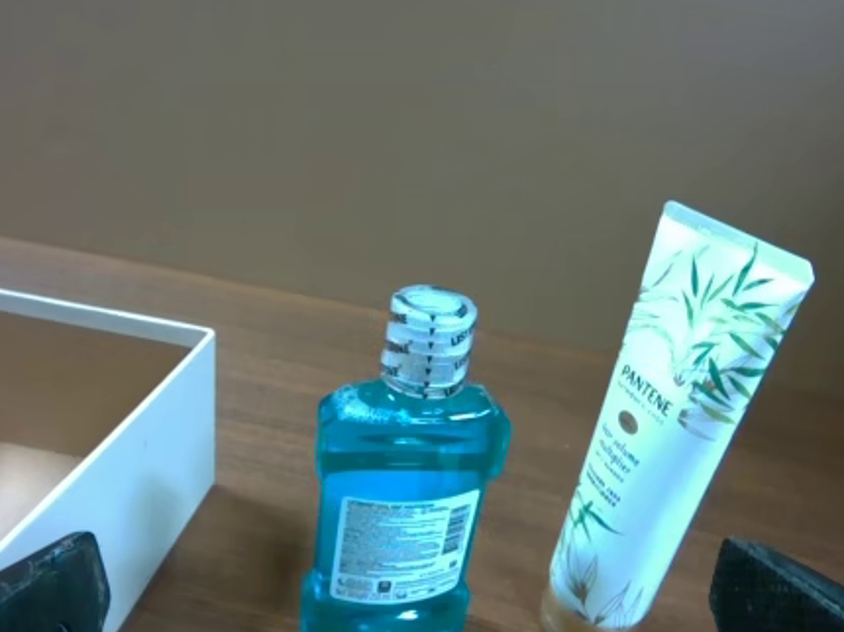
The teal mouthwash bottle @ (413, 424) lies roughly 13.7 centimeters from the fingertips.
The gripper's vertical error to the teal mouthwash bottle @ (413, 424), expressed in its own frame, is 5.5 centimeters down.
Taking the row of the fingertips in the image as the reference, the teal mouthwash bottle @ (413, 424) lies above it.
